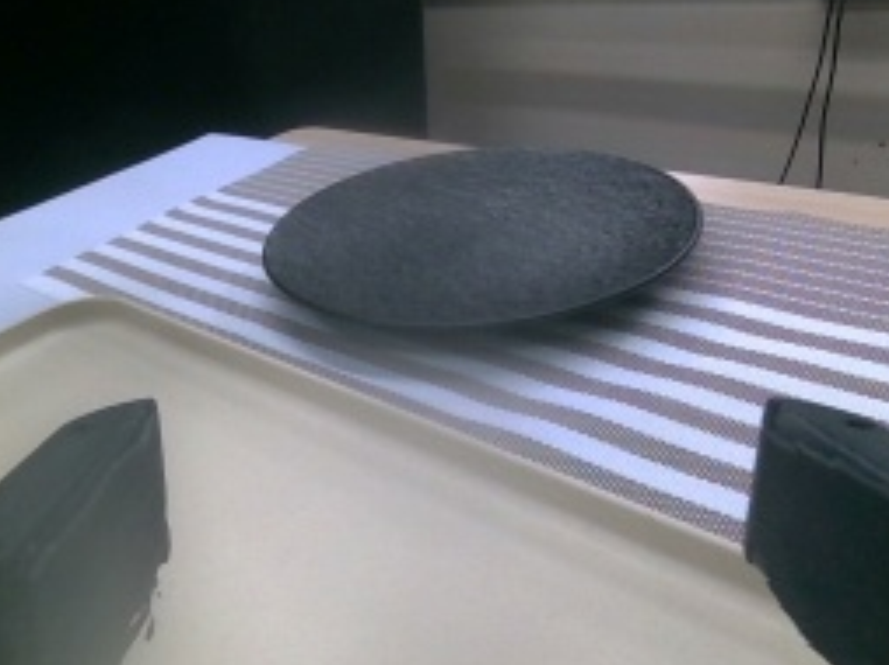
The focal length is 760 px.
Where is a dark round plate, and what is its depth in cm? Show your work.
Pixel: (467, 239)
Opposite edges: (267, 239), (694, 239)
Size in the image = 694 - 267 = 427 px
Actual size ≈ 19.9 cm
Depth = focal length * actual size / size in the image = 760 * 19.9 / 427 = 35.4 cm
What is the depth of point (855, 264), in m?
0.329
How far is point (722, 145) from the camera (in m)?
1.411
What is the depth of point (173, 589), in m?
0.224
